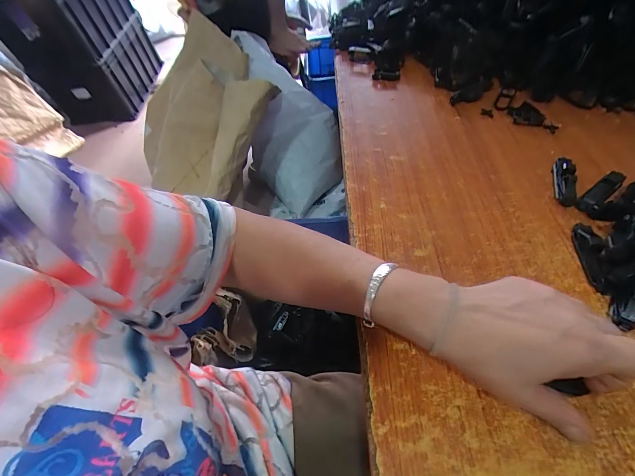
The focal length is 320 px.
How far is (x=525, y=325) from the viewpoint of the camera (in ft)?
0.69

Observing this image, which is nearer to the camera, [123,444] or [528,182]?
[123,444]

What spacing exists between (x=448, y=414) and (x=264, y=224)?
22.4 centimetres

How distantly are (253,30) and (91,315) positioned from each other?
4.227 feet

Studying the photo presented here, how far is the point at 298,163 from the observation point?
3.246 feet

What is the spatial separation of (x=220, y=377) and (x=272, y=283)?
0.661ft

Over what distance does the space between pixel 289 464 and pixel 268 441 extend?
0.03 m

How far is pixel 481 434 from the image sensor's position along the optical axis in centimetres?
23.7

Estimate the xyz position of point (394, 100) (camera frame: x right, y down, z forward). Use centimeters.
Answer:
(13.2, -23.6, 54.1)

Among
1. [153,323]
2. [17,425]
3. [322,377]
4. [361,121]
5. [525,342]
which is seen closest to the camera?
[17,425]

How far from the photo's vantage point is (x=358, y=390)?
396 mm

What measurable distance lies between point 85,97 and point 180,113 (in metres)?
1.30

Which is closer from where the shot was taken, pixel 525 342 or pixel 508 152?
pixel 525 342

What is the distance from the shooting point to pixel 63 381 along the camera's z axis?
0.550 ft

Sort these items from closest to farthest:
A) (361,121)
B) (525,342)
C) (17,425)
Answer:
(17,425), (525,342), (361,121)

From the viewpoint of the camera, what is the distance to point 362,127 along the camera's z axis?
0.48 metres

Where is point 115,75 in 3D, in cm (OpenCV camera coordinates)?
(-118.1, -94.8, 184.6)

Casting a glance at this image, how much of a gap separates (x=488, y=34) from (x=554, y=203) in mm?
371

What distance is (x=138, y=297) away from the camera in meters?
0.23

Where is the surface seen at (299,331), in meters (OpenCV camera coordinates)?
(-0.048, 0.250, 0.848)

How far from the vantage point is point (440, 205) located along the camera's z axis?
15.07 inches

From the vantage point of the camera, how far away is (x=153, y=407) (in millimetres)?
205

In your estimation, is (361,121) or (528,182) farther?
(361,121)
